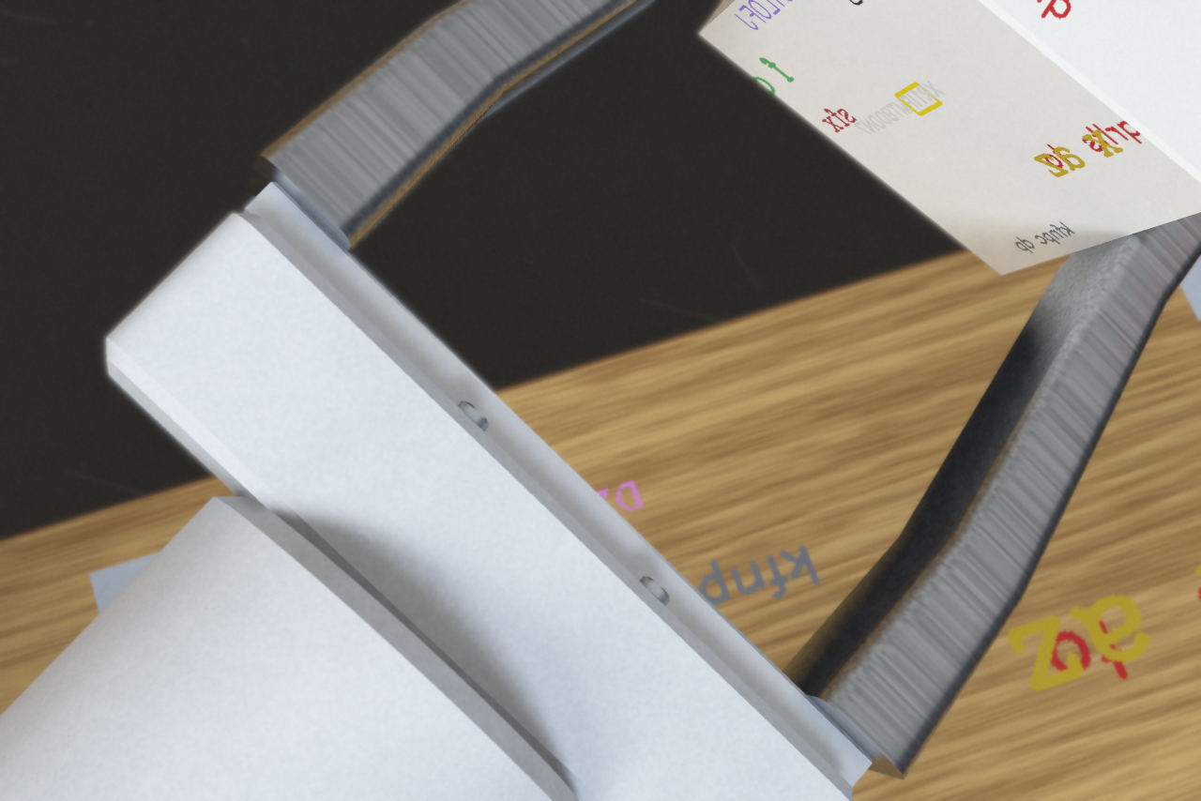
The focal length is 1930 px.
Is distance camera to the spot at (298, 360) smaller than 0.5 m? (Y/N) Y
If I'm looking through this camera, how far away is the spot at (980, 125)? 0.282 m
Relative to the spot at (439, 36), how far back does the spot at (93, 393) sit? 0.931 m
